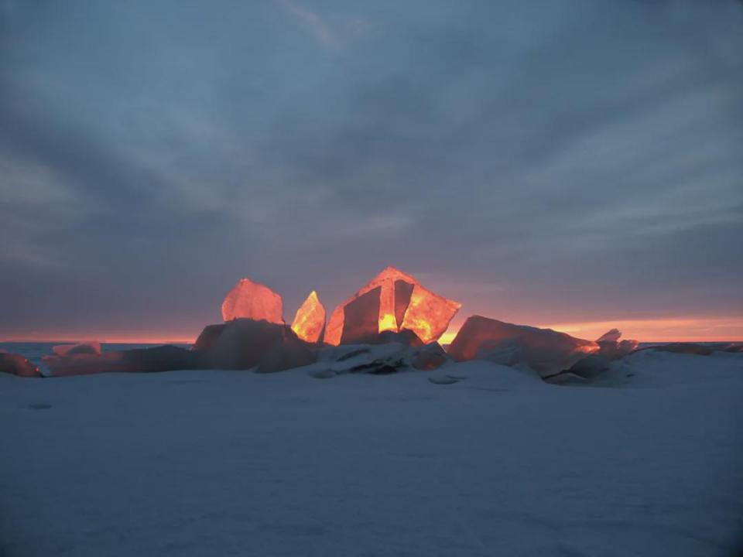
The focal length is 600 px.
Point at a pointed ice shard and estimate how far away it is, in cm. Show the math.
Position in the image: (395, 310)
Opposite edges: (331, 316), (460, 304)
Apparent span = √((460 − 331)² + (316 − 304)²) = 130 px
Real span ≈ 88.0 cm
Distance = focal length × real span / apparent span = 600 × 88.0 / 130 = 406.2 cm
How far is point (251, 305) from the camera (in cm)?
361.5
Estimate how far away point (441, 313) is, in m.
4.064
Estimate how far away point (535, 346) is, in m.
3.420
